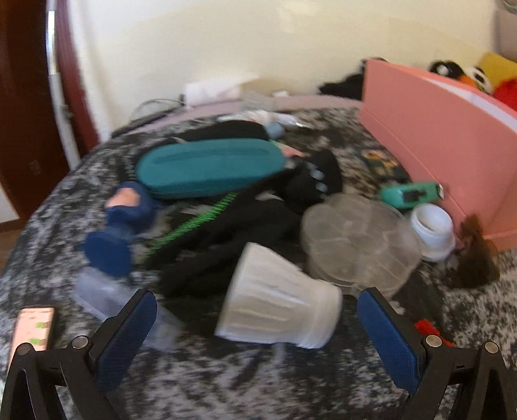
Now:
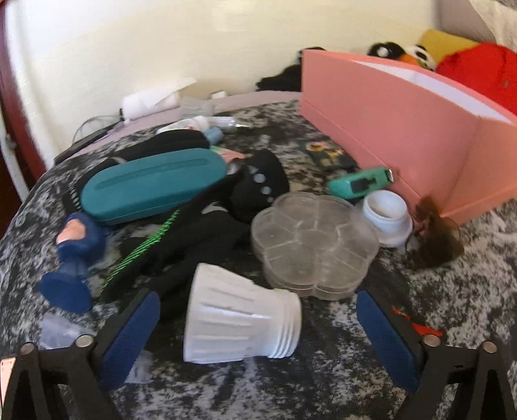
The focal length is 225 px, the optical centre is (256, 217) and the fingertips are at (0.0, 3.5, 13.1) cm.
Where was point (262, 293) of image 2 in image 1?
[306, 280]
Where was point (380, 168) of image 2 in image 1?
[431, 183]
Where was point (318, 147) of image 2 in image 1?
[374, 155]
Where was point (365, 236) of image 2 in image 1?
[409, 246]
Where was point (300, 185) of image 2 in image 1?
[353, 189]
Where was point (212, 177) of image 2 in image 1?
[270, 168]
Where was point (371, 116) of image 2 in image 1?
[429, 132]
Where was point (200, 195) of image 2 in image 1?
[256, 183]
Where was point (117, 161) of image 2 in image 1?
[177, 140]
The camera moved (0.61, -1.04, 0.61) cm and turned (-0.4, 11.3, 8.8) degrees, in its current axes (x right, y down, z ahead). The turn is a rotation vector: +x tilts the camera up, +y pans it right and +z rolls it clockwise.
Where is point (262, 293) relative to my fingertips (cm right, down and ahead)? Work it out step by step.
In image 1: (306, 280)
Lens distortion: small
Without the rotation = (306, 280) rotated by (0.4, -11.3, -8.8) degrees = (270, 272)
Parallax in y = 272 - 293 = -21 px
Pixels from centre = 272 - 217 = 55 px
Depth = (focal length * move down - pixels from centre * move ahead) / parallax = (225 * (-1.04) - 55 * 0.61) / (-21) = (-234 - 33.55) / (-21) = -267.55 / (-21) = 12.7 cm
Right of the camera ≈ 0.4 cm
Down from the camera ≈ 4.5 cm
Offset = (right, down, depth) - fingertips = (0.4, 4.5, 12.7) - (0.0, 3.5, 13.1) = (0.4, 1.0, -0.4) cm
Between the fingers? yes
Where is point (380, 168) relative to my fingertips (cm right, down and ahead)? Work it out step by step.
In image 1: (431, 183)
Lens distortion: too large to triangulate
Estimated depth ≈ 18.8 cm
Right of the camera ≈ 11.8 cm
Down from the camera ≈ -4.7 cm
Offset = (right, down, depth) - fingertips = (11.8, -4.7, 18.8) - (0.0, 3.5, 13.1) = (11.8, -8.2, 5.7) cm
Between the fingers? no
